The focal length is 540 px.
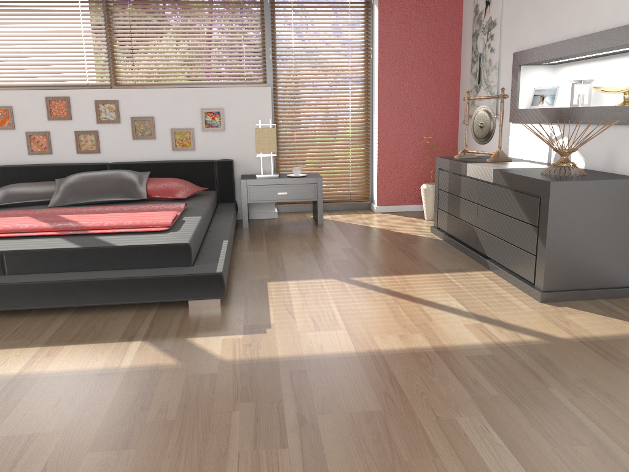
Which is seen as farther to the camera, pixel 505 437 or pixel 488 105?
pixel 488 105

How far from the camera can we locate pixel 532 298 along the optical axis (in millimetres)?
2803

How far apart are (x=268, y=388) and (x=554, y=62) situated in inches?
125

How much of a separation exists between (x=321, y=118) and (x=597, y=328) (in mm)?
3481

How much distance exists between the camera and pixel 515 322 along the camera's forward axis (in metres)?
2.49

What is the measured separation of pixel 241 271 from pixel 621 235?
2.11 metres

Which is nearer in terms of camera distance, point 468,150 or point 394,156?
point 468,150

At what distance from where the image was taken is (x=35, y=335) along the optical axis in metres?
2.43

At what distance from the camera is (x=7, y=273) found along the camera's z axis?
8.97 ft

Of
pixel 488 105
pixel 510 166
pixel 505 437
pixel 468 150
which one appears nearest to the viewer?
pixel 505 437

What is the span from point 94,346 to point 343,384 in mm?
1096

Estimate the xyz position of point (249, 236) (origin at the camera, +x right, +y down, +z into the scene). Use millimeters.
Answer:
(-520, 7, 4367)

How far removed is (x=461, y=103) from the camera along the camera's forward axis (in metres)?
5.19

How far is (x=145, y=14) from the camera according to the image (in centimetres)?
492

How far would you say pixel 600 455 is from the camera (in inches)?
59.7

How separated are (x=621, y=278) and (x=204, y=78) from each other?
3.86 m

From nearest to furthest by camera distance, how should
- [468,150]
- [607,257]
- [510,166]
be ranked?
[607,257] → [510,166] → [468,150]

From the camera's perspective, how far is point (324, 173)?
539cm

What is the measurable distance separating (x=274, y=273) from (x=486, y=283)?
4.09 ft

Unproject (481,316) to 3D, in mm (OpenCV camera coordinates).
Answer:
(790, 378, 2570)

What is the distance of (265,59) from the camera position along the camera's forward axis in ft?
16.7

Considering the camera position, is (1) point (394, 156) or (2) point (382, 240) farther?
(1) point (394, 156)

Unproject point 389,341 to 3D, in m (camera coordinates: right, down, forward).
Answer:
(0.32, 0.45, 2.30)
